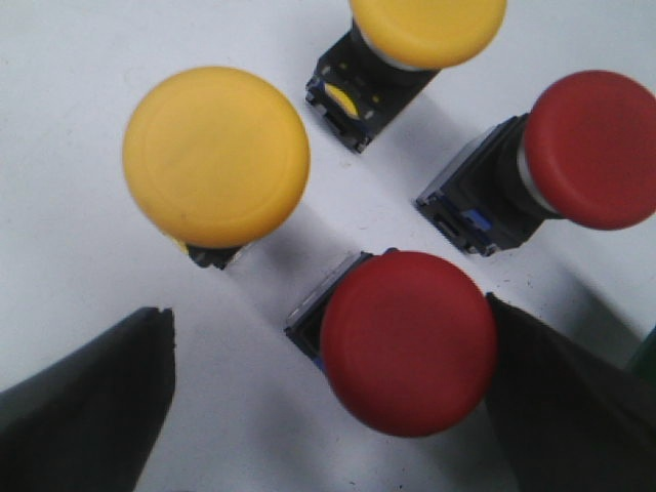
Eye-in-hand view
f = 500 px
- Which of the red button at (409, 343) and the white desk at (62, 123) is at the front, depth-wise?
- the red button
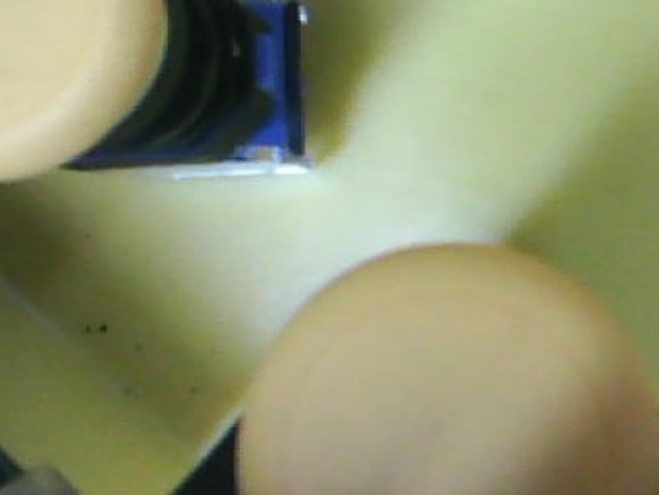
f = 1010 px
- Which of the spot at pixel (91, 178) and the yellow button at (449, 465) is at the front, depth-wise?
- the yellow button at (449, 465)
